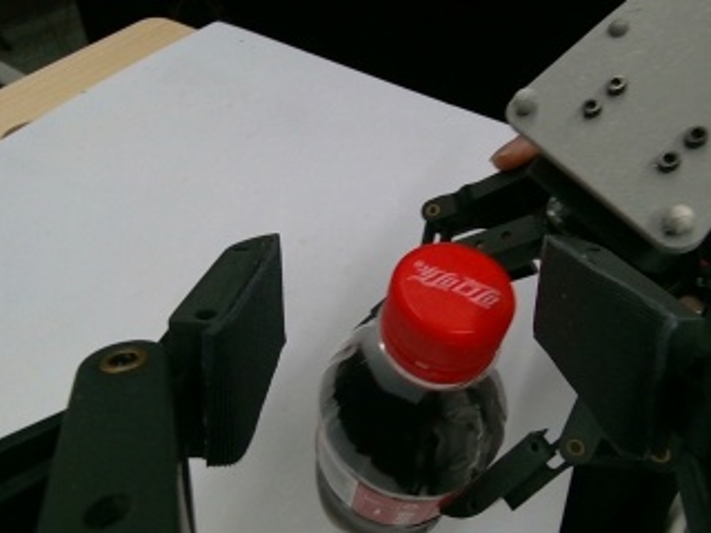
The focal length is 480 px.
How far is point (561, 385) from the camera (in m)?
0.318
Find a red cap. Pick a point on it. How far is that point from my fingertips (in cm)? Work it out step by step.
Where the fingertips would meet: pixel (421, 298), depth: about 11.4 cm
Red cap: pixel (447, 316), depth: about 10.7 cm
Ahead = object depth - fingertip depth = 10.7 - 11.4 = -0.7 cm
Right of the fingertips: about 0.5 cm
Down from the fingertips: about 0.4 cm
Straight-line distance = sqrt(ahead^2 + right^2 + down^2) = sqrt((-0.7)^2 + 0.5^2 + 0.4^2) = 0.9 cm
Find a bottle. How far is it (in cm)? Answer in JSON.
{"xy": [409, 425], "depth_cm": 13.1}
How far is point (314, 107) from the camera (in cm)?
46.3
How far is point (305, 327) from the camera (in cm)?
31.8
